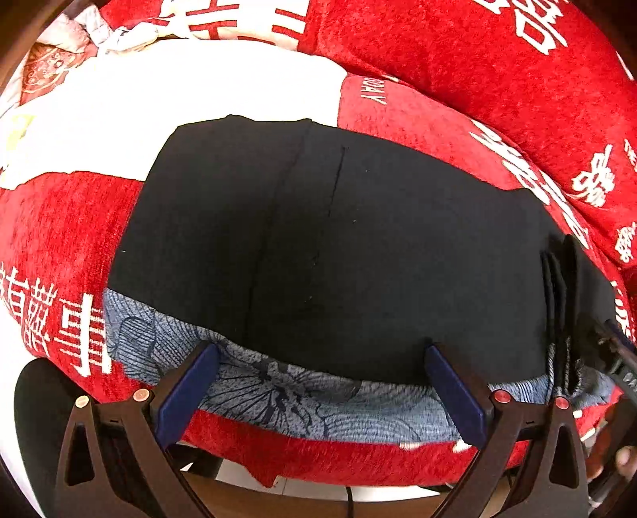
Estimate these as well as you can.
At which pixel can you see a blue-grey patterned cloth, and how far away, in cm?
(299, 394), 10 centimetres
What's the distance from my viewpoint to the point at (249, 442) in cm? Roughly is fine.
10 centimetres
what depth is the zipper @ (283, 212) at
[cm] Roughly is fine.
No zipper in view
